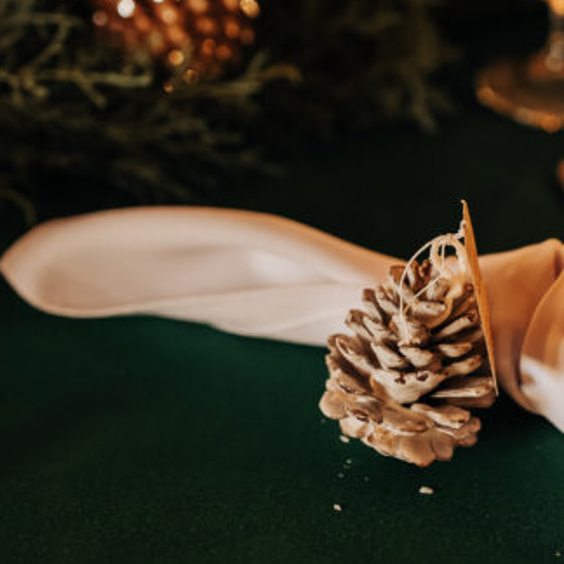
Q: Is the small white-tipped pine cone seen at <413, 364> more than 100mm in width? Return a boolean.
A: False
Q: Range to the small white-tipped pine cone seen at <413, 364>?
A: ~663mm
